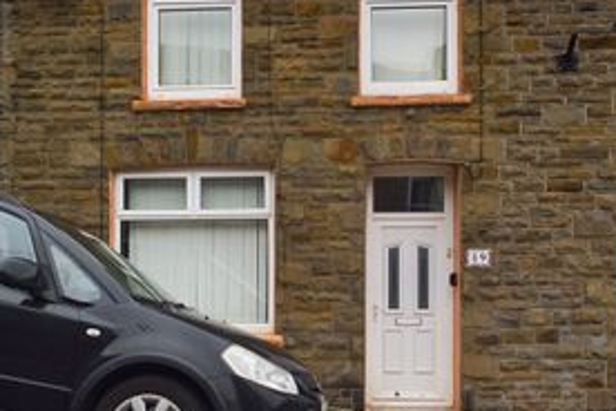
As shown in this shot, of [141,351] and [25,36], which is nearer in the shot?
[141,351]

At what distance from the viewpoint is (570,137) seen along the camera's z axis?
10.0 meters

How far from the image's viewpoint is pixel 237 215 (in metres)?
10.3

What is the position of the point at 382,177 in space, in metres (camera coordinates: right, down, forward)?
(0.77, -0.29, 10.30)

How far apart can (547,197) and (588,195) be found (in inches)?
15.9

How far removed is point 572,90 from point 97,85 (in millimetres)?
4855

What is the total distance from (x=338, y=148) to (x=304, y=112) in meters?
0.50

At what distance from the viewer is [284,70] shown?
398 inches

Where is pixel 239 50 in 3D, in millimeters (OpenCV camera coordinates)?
(-707, -1609, 10195)

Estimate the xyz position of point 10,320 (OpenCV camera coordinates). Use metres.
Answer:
(-1.81, 0.69, 6.03)

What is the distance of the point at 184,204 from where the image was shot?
1032 centimetres

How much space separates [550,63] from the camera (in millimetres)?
9992

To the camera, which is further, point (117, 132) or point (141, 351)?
point (117, 132)

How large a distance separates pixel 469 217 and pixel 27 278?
5.25 meters

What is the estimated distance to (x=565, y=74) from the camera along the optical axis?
10000 mm

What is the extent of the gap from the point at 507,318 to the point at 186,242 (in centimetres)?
337

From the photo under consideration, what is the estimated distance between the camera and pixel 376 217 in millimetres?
10235

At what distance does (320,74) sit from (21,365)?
5.01m

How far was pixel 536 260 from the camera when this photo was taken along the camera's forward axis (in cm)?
1003

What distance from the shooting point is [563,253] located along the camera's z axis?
32.9ft
